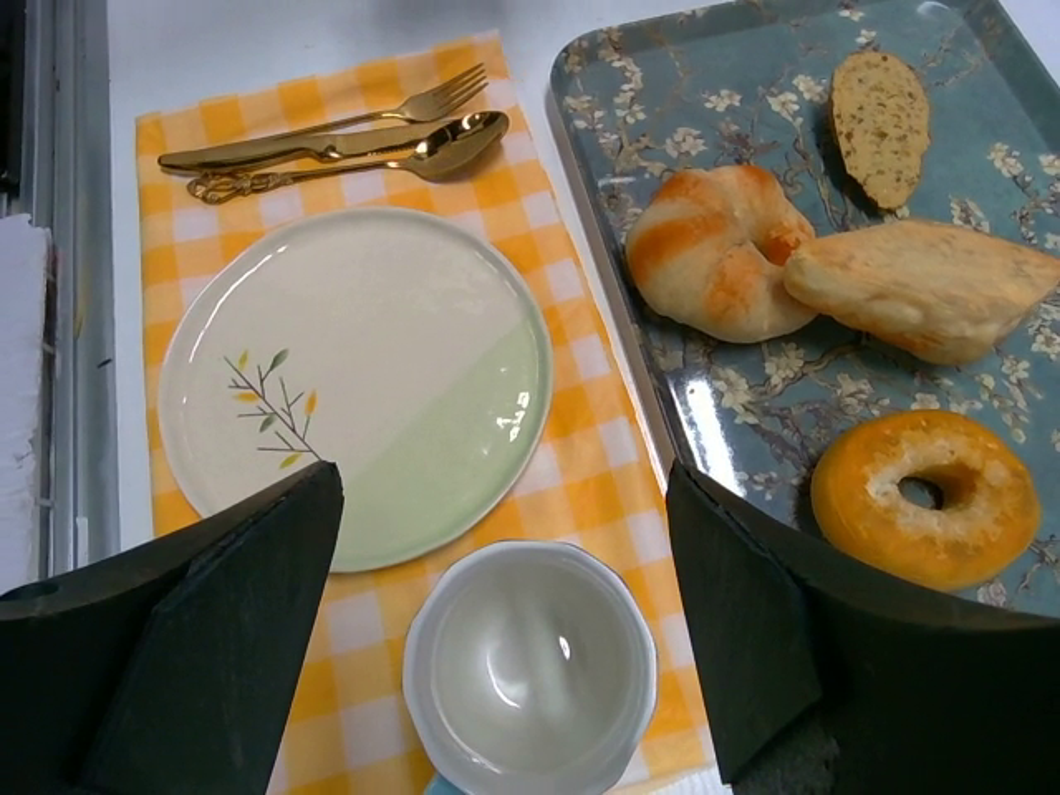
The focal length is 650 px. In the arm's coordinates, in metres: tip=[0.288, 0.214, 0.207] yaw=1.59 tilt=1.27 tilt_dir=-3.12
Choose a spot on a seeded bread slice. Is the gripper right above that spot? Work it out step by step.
Seeded bread slice: pixel (881, 111)
Going straight down, the gripper lands at: (510, 539)
Error right in the picture: about 0.214 m
Error up in the picture: about 0.270 m
Picture right, in the arm's axes = (cos(yaw), sin(yaw)) = (cos(1.59), sin(1.59)) = (-0.019, 1.000)
Picture up, in the arm's axes = (-sin(yaw), cos(yaw)) = (-1.000, -0.019)
Move = error right * picture right + error up * picture up = 0.214 * (-0.019, 1.000) + 0.270 * (-1.000, -0.019) = (-0.274, 0.209) m
Goal = tip + move = (0.288, 0.214) + (-0.274, 0.209) = (0.014, 0.423) m
Distance to move = sqrt((-0.274)^2 + 0.209^2) = 0.345 m
Lined up (within 0.02 m)? 0.345 >= 0.02, so no
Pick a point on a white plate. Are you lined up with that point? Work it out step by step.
White plate: pixel (370, 340)
Going straight down, the gripper lands at: (510, 539)
Error right in the picture: about -0.084 m
Error up in the picture: about 0.129 m
Picture right, in the arm's axes = (cos(yaw), sin(yaw)) = (cos(1.59), sin(1.59)) = (-0.019, 1.000)
Picture up, in the arm's axes = (-sin(yaw), cos(yaw)) = (-1.000, -0.019)
Move = error right * picture right + error up * picture up = -0.084 * (-0.019, 1.000) + 0.129 * (-1.000, -0.019) = (-0.127, -0.086) m
Goal = tip + move = (0.288, 0.214) + (-0.127, -0.086) = (0.161, 0.128) m
Distance to move = sqrt((-0.127)^2 + (-0.086)^2) = 0.153 m
Lined up (within 0.02 m)? 0.153 >= 0.02, so no
